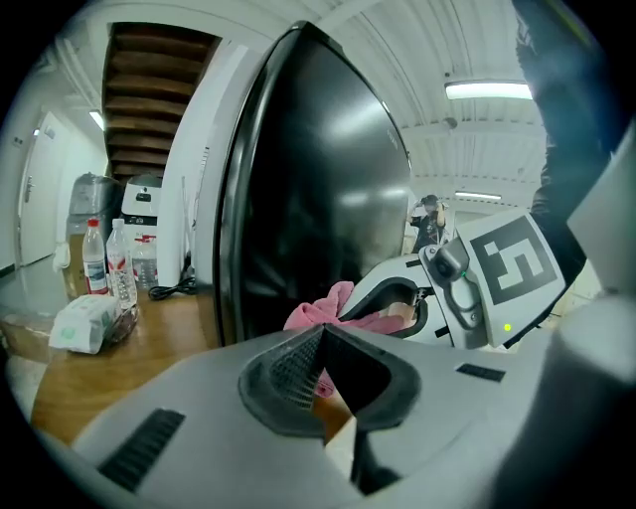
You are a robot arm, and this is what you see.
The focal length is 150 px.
Could you figure out which of pixel (x=419, y=276) and pixel (x=452, y=306) is farther away?
=> pixel (x=419, y=276)
I'd like the distance from the camera to pixel (x=338, y=312). Don't use digits.
=> fourteen centimetres
Please report how much more distance separates the camera from pixel (x=411, y=145) than from pixel (x=412, y=133). Don't use digits.
=> forty-six centimetres
I need the actual distance from pixel (x=452, y=306) to pixel (x=338, y=312), not the on-screen one. Don't use digits.
=> ten centimetres
Can you estimate how far pixel (x=412, y=133) is from pixel (x=445, y=316)? Don't use digits.
=> two hundred ninety-six centimetres
Where along the depth axis is pixel (x=445, y=316), counting from the camera? Don't use digits.
=> ten centimetres
